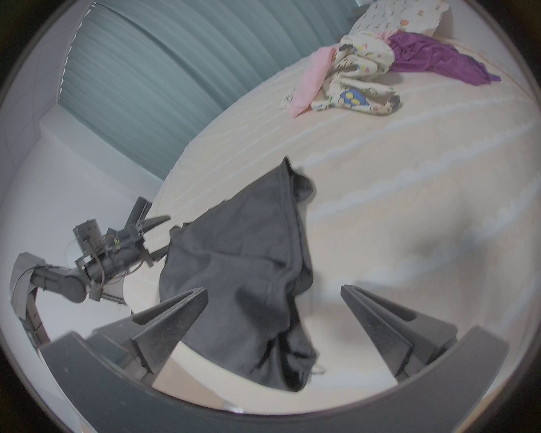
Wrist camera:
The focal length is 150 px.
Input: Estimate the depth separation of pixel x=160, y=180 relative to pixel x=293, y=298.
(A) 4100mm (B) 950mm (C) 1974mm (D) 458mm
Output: C
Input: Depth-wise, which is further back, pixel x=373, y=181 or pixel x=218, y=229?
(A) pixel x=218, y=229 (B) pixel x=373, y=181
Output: A
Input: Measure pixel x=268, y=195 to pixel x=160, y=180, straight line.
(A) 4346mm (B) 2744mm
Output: B
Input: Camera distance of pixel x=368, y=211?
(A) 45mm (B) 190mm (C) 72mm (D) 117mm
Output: D
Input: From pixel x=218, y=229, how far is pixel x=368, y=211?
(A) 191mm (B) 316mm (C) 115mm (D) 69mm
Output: A
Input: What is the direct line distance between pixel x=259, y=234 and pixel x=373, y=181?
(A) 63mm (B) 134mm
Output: B
